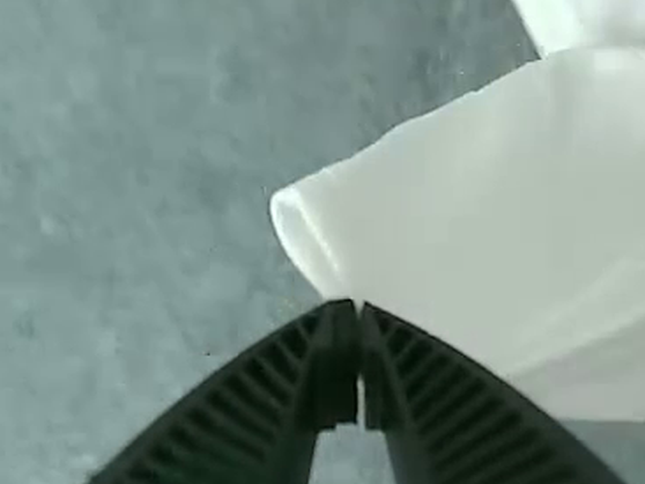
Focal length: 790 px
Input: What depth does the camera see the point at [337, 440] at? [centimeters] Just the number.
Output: 29.0
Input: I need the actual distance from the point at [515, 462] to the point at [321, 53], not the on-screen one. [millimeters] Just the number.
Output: 227
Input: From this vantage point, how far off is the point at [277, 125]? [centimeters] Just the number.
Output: 30.2
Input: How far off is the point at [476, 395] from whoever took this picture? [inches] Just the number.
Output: 4.2
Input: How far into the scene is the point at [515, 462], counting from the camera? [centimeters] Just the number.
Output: 9.3
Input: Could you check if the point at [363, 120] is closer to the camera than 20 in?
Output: yep
